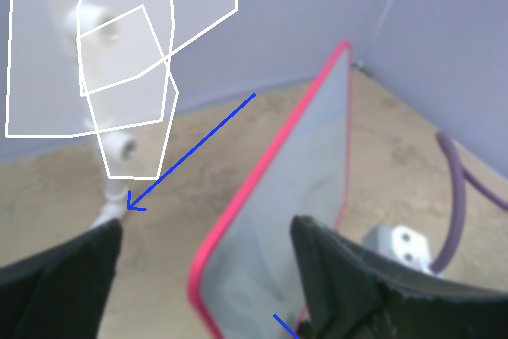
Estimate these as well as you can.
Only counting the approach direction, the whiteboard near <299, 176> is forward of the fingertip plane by 105 mm.
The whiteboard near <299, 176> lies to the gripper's right.
